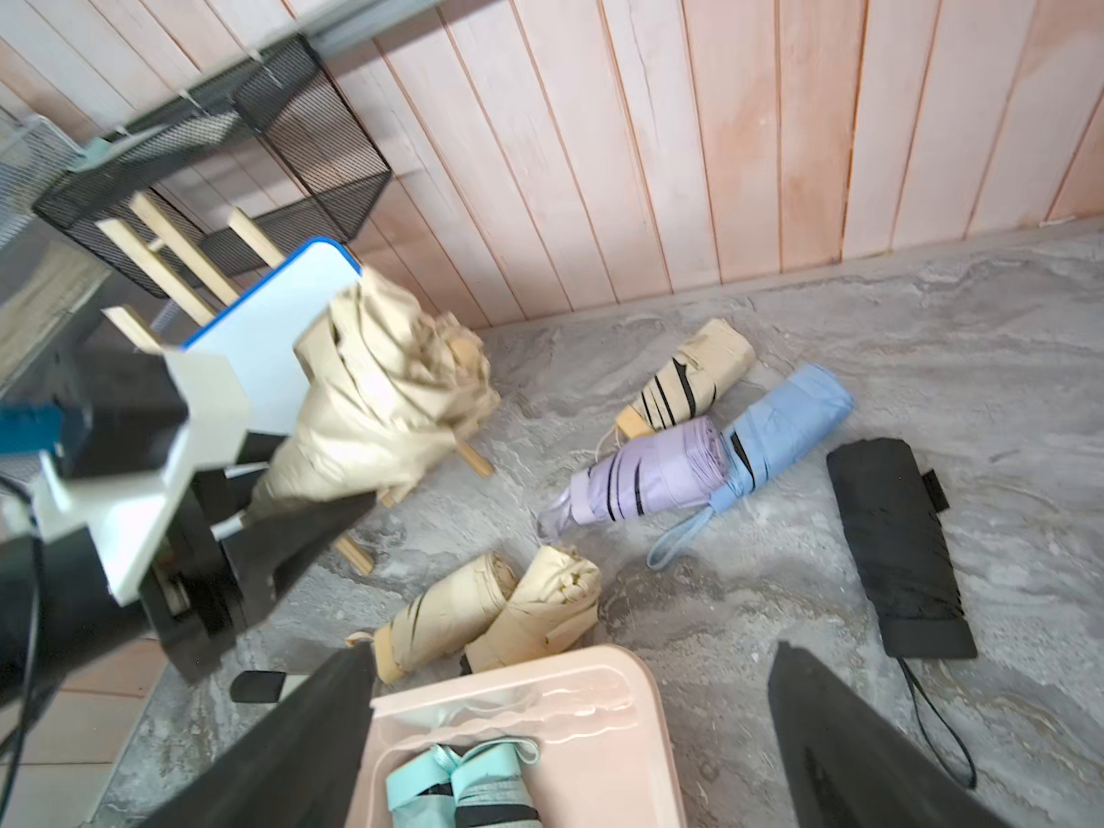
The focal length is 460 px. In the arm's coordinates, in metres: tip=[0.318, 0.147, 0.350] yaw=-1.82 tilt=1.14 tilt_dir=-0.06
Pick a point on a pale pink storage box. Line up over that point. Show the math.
Pale pink storage box: at (544, 708)
Spot straight below the gripper: (747, 749)
Error right in the image ≈ -0.139 m
Error up in the image ≈ 0.023 m
Image right, in the arm's axes = (cos(yaw), sin(yaw)) = (cos(-1.82), sin(-1.82)) = (-0.247, -0.969)
Image up, in the arm's axes = (-sin(yaw), cos(yaw)) = (0.969, -0.247)
Move = error right × image right + error up × image up = -0.139 × (-0.247, -0.969) + 0.023 × (0.969, -0.247) = (0.057, 0.129) m
New position = tip + move = (0.318, 0.147) + (0.057, 0.129) = (0.375, 0.276) m
Length of the move = √(0.057² + 0.129²) = 0.141 m
Lined up to begin with (within 0.02 m)? 0.141 ≥ 0.02, so no
